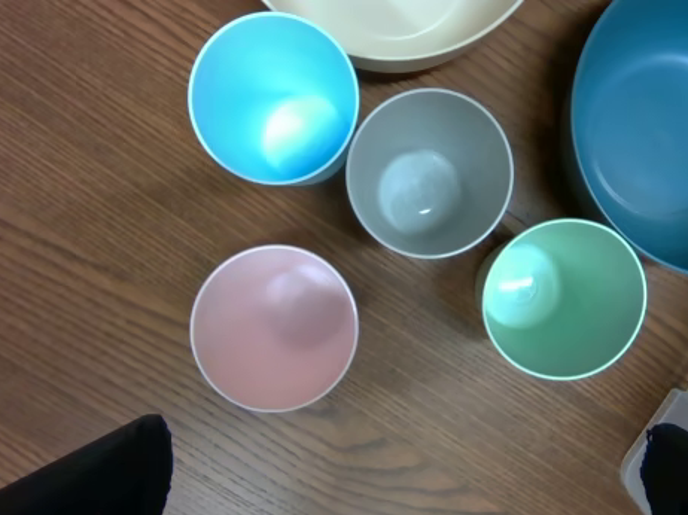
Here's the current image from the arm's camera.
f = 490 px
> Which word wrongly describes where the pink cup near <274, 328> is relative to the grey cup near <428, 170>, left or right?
Right
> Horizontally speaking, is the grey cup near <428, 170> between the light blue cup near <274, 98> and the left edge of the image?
No
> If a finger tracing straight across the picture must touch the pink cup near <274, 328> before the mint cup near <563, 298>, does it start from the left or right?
Left
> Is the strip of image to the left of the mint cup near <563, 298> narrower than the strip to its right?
No
